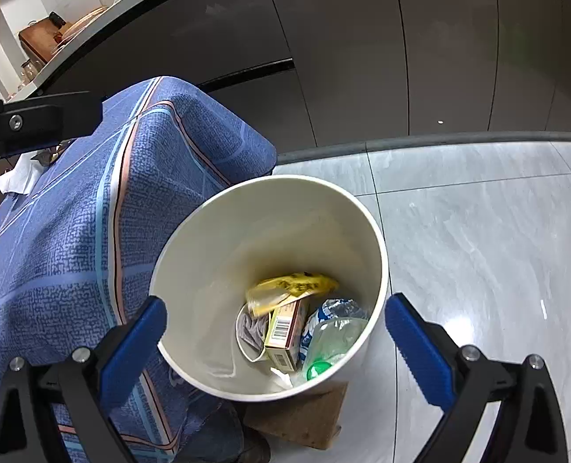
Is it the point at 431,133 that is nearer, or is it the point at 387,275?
the point at 387,275

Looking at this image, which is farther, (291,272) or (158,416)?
(291,272)

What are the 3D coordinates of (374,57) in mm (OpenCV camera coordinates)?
(257, -488, 624)

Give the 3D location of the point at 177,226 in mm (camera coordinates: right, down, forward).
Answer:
(-102, -4, 244)

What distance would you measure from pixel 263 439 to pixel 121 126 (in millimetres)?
624

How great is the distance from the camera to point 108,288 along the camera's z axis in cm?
15.5

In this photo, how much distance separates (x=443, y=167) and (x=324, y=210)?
75.6 centimetres

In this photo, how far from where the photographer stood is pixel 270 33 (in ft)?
1.95

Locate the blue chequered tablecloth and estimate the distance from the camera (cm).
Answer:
(69, 235), 13.7 cm

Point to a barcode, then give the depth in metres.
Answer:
[285,331], 0.311 metres

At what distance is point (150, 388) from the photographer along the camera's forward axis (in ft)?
0.55

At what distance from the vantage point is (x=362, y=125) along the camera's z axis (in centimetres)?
82.9

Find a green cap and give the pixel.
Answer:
[318,369]

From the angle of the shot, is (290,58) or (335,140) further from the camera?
(335,140)

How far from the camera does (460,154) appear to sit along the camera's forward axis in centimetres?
79.6

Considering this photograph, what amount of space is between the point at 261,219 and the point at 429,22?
2.385 ft

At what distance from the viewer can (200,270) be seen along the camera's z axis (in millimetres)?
276

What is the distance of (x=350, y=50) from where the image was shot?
617 mm

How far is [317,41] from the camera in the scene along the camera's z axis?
60.5 cm

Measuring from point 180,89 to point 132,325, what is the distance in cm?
26.8
